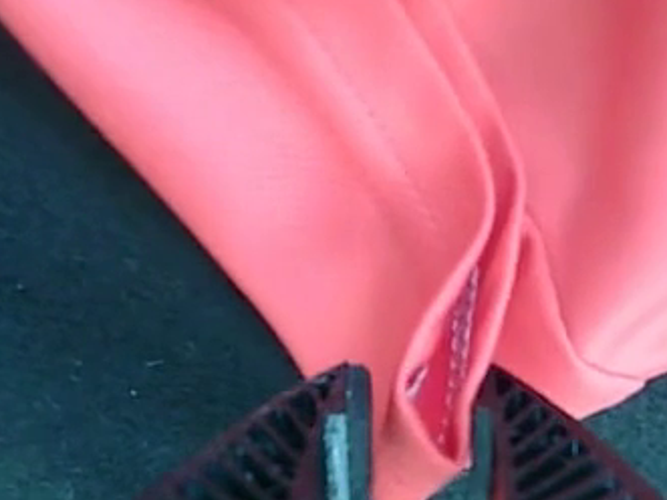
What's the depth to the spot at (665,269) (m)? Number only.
0.130
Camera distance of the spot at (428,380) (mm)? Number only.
136
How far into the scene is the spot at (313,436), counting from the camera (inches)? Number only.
4.6
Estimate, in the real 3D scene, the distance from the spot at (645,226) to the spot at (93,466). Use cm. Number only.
10.7
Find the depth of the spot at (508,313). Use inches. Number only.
5.5
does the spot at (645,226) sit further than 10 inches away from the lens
no
